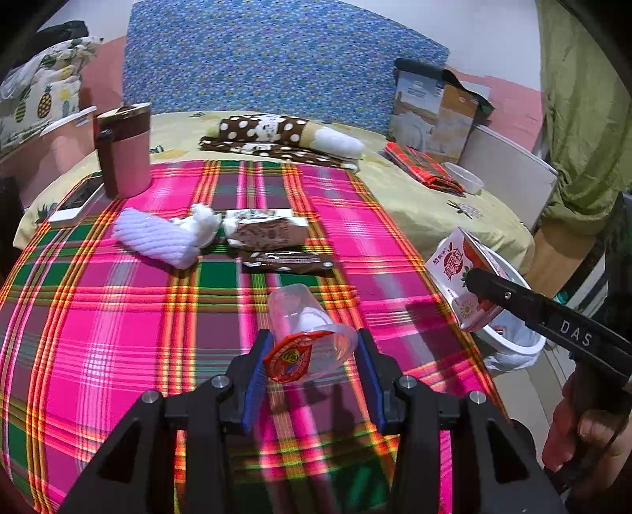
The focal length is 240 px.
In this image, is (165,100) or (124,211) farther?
(165,100)

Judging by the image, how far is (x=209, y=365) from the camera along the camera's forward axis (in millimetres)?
153

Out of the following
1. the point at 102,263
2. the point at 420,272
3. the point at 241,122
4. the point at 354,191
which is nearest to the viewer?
the point at 102,263

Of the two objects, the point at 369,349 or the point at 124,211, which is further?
the point at 124,211

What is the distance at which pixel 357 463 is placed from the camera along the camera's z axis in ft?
0.396

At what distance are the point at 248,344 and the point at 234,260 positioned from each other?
93mm

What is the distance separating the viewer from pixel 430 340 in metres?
0.207

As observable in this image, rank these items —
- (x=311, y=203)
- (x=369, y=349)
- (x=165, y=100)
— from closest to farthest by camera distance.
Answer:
(x=369, y=349) → (x=311, y=203) → (x=165, y=100)

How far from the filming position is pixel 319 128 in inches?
25.15

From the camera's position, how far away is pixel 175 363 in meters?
0.145

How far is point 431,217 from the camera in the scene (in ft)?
2.018

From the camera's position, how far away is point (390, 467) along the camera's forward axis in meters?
0.119

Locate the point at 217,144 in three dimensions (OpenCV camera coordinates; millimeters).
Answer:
(-288, -387, 621)

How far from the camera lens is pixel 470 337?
221mm

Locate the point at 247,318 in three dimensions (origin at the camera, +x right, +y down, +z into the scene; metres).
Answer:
(-0.053, 0.036, 0.189)

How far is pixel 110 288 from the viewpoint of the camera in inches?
6.69

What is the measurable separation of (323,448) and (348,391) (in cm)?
4.6

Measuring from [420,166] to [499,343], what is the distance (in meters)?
0.830

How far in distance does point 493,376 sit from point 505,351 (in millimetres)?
44

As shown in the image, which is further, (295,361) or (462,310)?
(462,310)

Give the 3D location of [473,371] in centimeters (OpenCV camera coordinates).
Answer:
(15.7, 9.6, 18.7)

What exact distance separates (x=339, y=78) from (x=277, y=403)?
4.903 ft

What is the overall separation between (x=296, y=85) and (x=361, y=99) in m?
0.395
